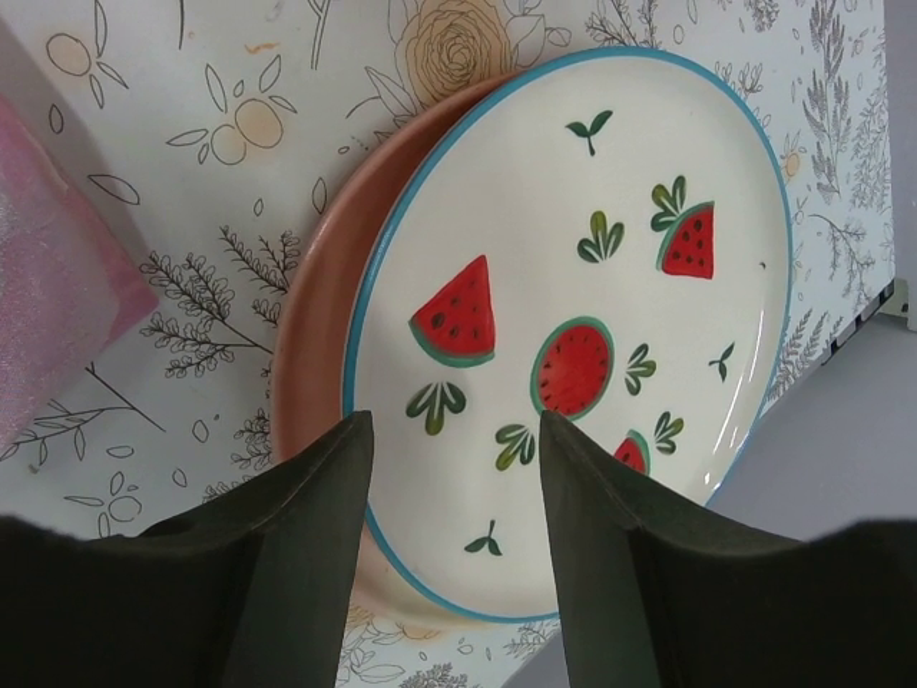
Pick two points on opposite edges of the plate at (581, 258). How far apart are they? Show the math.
True span ≈ 20.2 cm
Opposite edges: (422, 594), (707, 71)
Span in pixels = sqrt((707 - 422)^2 + (594 - 71)^2) = 596 px
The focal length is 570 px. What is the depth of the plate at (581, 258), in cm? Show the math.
Distance = focal length * true span / span in pixels = 570 * 20.2 / 596 = 19.3 cm
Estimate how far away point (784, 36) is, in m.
0.244
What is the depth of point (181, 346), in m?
0.154
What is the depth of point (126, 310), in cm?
13.2
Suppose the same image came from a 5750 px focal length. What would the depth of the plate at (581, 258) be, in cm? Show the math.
Distance = focal length * true span / span in pixels = 5750 * 20.2 / 596 = 194.9 cm
